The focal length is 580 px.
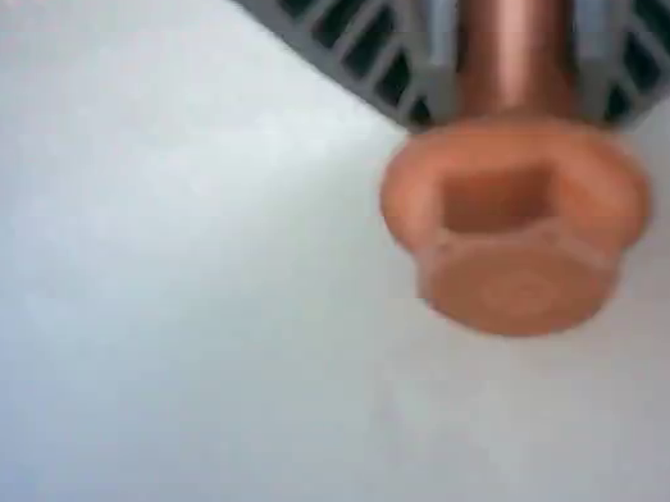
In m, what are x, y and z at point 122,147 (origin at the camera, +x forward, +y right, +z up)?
(0.109, -0.039, 0.019)

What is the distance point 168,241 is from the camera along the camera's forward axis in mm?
117

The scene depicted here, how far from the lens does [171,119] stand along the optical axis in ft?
0.353

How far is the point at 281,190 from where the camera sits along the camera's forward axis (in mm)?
115

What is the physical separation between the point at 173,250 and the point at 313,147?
0.035 m

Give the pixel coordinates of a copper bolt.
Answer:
[516, 224]

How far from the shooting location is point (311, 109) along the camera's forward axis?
0.357 feet

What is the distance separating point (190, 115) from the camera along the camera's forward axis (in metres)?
0.108

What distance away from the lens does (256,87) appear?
0.106 m

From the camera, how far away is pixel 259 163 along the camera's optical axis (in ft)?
0.370

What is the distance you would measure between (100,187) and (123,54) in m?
0.025

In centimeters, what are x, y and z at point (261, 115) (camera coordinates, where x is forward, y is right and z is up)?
(10.9, -1.4, 2.5)

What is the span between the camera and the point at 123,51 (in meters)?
0.102
